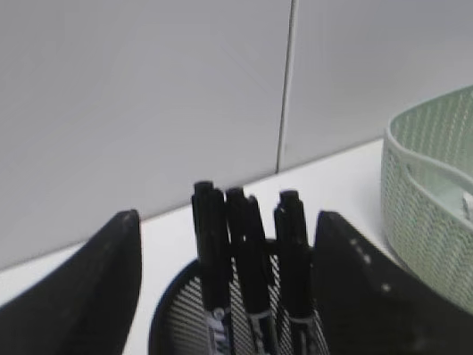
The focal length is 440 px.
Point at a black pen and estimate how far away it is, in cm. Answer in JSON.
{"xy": [215, 288], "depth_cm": 15.7}
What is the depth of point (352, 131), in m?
0.39
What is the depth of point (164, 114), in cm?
28.3
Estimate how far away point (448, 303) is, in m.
0.08
